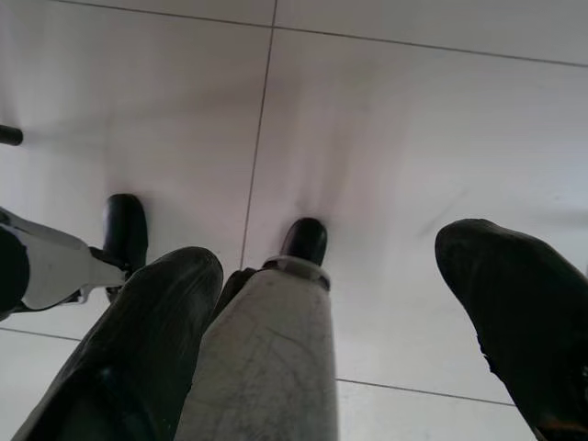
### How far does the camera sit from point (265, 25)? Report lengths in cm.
59.7 cm

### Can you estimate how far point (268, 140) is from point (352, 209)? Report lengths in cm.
17.8 cm

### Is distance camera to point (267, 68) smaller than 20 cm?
no

